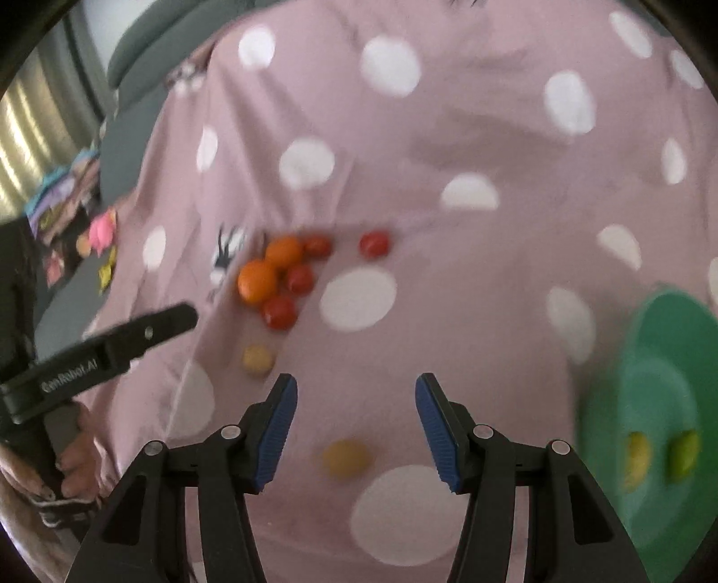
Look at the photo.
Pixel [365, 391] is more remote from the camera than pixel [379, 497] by 5 cm.
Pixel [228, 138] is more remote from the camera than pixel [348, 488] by 14 cm.
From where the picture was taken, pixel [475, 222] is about 24 cm away.
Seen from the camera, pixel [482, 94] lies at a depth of 20 cm.
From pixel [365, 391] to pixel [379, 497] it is 8 cm.
